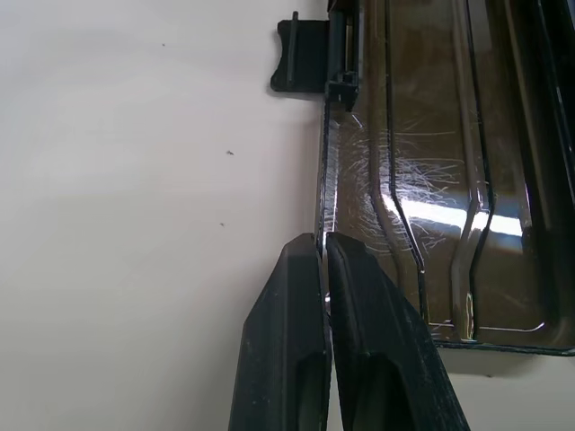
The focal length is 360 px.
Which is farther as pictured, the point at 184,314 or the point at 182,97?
the point at 182,97

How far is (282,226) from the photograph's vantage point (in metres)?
0.107

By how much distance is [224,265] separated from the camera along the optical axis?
4.06 inches

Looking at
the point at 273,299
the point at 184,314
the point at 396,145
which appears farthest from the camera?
the point at 396,145

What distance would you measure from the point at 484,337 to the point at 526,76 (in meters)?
0.093

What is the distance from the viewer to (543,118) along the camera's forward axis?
119 mm

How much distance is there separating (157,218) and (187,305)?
28 millimetres

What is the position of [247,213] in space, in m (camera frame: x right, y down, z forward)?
(-0.012, -0.001, 0.109)

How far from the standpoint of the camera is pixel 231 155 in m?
0.115

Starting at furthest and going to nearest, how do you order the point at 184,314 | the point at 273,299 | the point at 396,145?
the point at 396,145
the point at 184,314
the point at 273,299

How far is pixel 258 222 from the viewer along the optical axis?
10.7cm

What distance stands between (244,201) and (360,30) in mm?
74

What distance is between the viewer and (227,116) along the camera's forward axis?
120 millimetres

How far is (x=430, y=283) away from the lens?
0.103m

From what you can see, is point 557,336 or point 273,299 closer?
point 273,299

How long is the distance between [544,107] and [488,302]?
0.071 meters

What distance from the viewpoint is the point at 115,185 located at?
0.110m

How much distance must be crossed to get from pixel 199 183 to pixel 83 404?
0.067m

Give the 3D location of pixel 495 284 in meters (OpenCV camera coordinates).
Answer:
(0.061, 0.020, 0.103)

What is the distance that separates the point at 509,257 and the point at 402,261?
0.034 m

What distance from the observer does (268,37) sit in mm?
133

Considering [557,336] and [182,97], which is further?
[182,97]

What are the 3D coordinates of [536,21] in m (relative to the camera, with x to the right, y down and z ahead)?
(0.092, -0.073, 0.129)
